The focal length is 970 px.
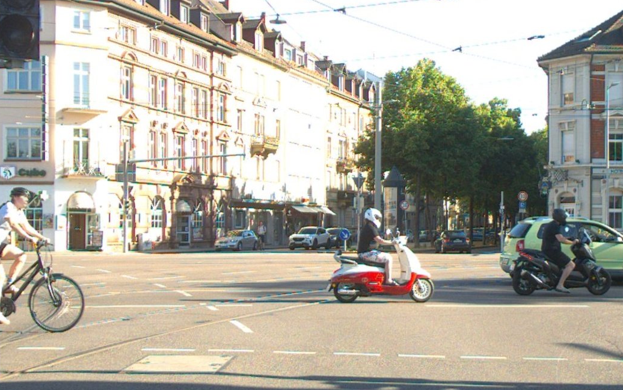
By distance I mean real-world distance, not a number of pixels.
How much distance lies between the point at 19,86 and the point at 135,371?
52.6 metres

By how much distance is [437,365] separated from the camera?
9.97 metres

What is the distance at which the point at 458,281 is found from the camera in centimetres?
2250

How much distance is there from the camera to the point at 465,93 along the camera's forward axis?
69514 mm

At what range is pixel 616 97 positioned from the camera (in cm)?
5700

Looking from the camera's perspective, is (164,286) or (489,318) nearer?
(489,318)

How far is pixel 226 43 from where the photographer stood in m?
77.5

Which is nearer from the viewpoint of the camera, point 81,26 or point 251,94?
point 81,26

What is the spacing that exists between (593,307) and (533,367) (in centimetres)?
695

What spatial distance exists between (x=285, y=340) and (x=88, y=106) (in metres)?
50.0

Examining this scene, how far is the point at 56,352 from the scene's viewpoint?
10.6 metres

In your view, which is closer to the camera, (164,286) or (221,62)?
(164,286)

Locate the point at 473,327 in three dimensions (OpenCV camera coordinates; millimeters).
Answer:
(2258, 1752, 13368)

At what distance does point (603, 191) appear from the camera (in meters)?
56.7

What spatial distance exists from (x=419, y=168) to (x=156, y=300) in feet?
171

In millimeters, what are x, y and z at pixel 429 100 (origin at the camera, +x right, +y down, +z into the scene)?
(8347, -6376, 68408)

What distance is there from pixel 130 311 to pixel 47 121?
1766 inches

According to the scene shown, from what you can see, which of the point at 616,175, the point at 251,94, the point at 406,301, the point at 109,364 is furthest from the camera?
the point at 251,94

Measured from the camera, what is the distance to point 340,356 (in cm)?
1042

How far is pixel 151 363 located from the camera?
385 inches

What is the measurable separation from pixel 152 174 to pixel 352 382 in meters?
58.1

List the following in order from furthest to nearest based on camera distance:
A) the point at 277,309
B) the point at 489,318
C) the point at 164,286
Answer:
the point at 164,286
the point at 277,309
the point at 489,318

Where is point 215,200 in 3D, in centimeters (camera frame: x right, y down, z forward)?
(-724, 43, 7432)
